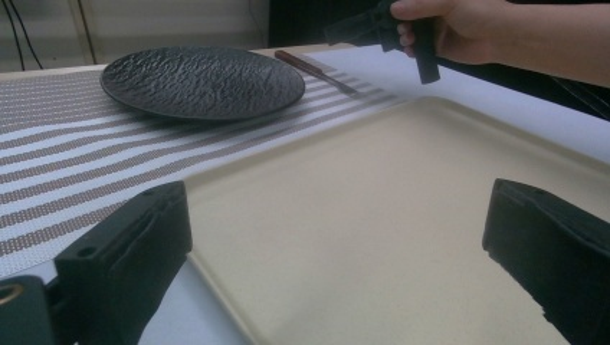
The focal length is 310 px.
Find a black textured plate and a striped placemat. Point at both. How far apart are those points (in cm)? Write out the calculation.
Black textured plate: pixel (205, 82), depth: about 36.0 cm
Striped placemat: pixel (88, 151), depth: about 24.2 cm
Offset across the image: about 10.3 cm
Depth offset = 36.0 - 24.2 = 11.8 cm
Straight-line distance = sqrt(offset across the image^2 + depth offset^2) = sqrt(10.3^2 + 11.8^2) = 15.7 cm
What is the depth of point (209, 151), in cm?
26.5
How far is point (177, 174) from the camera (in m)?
0.235
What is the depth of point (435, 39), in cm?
38.6
